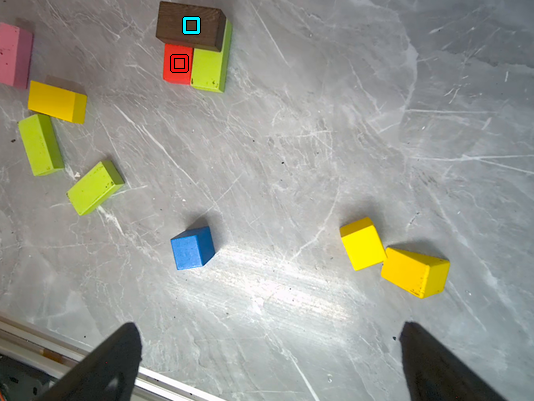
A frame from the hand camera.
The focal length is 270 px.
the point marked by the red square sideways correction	Left by 8.4 cm
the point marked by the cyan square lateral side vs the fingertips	Left
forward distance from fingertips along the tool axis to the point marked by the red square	21.7 cm
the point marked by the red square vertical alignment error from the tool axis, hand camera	Up by 7.1 cm
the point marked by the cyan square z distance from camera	23.4 cm
